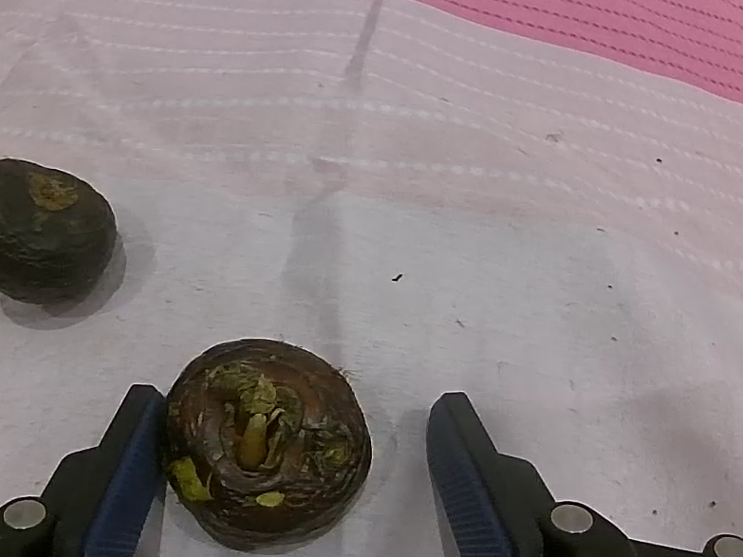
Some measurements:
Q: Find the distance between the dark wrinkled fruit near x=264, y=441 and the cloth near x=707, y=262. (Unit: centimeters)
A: Going straight from the dark wrinkled fruit near x=264, y=441 to the cloth near x=707, y=262 covers 15.2 cm.
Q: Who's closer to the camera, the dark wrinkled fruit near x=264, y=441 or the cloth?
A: For the dark wrinkled fruit near x=264, y=441 versus the cloth, closer to the camera is the dark wrinkled fruit.
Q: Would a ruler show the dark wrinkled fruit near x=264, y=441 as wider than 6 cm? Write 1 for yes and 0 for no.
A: 0
